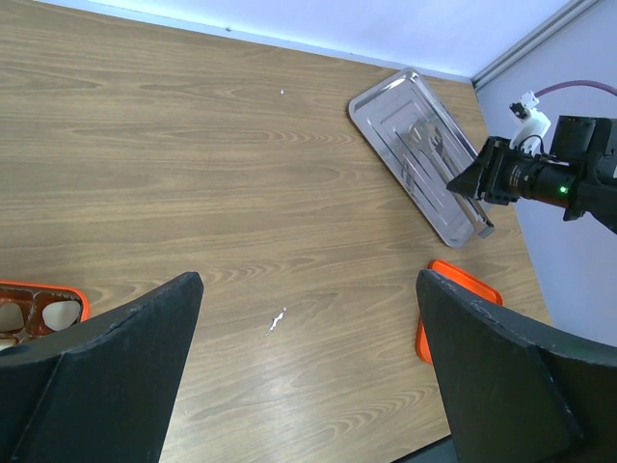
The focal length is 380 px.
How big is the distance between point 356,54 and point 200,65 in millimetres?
333

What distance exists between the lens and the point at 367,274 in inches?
23.99

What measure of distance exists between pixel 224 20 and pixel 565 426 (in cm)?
70.1

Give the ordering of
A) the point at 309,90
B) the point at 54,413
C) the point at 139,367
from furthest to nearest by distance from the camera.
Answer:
the point at 309,90 > the point at 139,367 > the point at 54,413

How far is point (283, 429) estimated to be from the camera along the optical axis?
48.0 centimetres

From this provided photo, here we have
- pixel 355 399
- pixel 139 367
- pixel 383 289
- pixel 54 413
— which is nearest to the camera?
pixel 54 413

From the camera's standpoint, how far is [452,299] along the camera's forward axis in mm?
112

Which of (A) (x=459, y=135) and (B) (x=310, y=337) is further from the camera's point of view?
(A) (x=459, y=135)

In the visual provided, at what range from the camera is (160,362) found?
11.1 cm

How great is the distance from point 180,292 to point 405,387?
536mm

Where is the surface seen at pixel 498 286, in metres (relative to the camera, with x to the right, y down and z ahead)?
(0.374, 0.105, 0.749)

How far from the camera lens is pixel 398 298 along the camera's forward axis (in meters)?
0.624

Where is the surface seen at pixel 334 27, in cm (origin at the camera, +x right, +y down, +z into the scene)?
(4.1, -37.9, 68.6)

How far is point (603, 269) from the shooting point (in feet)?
2.488

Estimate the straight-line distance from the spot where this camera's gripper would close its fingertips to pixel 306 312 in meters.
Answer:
0.402

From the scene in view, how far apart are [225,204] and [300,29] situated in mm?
370

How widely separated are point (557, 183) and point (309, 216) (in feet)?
1.123

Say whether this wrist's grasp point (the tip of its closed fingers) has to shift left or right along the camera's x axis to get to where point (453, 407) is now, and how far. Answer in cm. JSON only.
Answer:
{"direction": "right", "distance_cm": 4.4}

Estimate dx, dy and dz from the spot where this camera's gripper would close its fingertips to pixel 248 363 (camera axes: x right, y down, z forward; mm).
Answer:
(-80, 148, 334)

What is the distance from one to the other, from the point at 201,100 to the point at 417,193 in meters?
0.414

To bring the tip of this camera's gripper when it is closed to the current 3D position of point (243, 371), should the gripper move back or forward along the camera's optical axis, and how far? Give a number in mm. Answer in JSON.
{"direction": "forward", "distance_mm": 328}

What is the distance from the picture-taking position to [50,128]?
1.499ft

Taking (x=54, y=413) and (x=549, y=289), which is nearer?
(x=54, y=413)

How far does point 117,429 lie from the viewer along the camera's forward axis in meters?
0.087

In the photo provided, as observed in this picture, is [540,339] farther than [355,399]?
No

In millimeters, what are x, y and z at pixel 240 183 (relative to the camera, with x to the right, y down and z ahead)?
(-105, -74, 553)

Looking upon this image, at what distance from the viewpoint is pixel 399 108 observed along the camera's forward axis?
764mm
